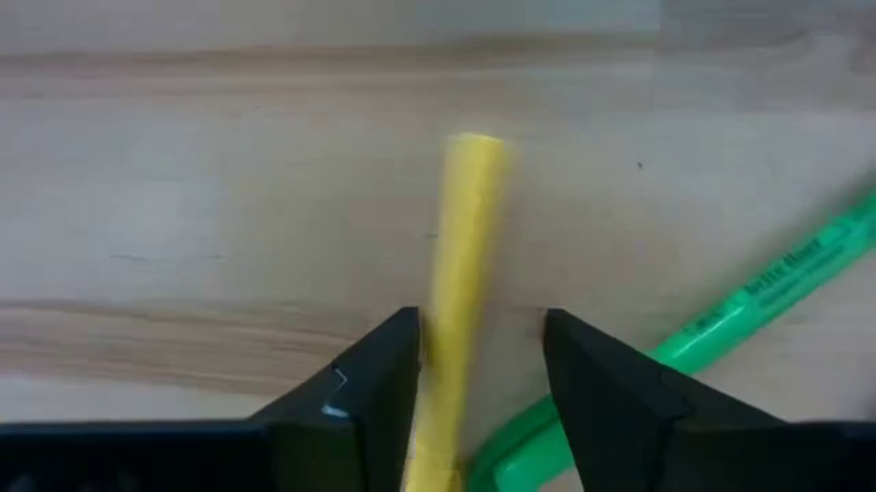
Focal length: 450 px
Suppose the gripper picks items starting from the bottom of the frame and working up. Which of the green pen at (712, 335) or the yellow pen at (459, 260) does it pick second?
The yellow pen

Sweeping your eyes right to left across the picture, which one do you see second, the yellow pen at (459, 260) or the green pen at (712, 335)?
The yellow pen

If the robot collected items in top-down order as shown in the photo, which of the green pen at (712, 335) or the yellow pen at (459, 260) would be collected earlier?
The yellow pen

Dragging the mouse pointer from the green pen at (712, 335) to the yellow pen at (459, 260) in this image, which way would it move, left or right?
Left

